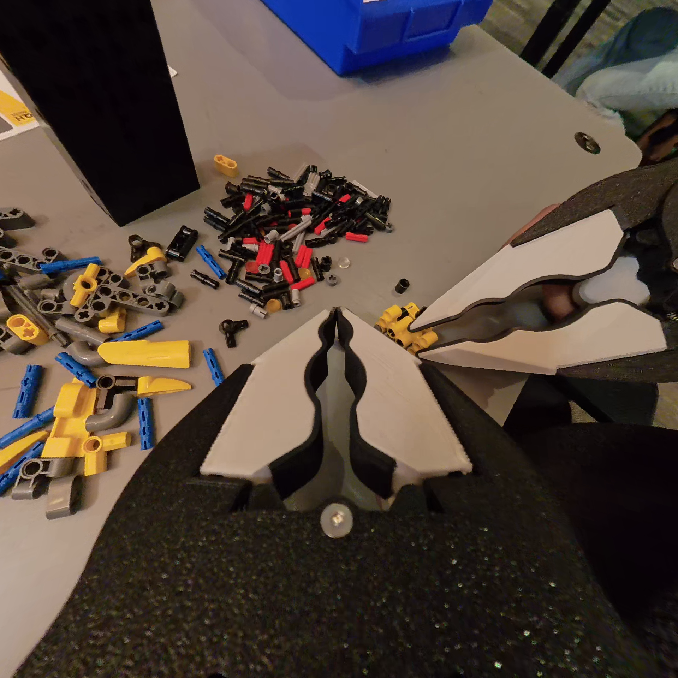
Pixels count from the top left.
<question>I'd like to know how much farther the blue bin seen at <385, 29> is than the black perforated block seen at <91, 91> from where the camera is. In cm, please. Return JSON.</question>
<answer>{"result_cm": 12.3}</answer>
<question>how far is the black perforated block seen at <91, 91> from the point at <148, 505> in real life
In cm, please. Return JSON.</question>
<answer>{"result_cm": 16.1}</answer>
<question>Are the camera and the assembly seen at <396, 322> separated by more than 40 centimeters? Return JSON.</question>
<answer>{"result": false}</answer>
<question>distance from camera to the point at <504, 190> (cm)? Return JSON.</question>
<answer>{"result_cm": 26.4}</answer>
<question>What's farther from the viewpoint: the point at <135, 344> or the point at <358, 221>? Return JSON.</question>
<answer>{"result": "point at <358, 221>"}</answer>
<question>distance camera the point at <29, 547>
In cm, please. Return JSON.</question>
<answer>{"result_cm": 11.4}</answer>
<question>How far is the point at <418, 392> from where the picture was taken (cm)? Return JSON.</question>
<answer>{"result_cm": 8.5}</answer>
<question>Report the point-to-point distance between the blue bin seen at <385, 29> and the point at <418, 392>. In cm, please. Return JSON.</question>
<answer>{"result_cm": 31.7}</answer>
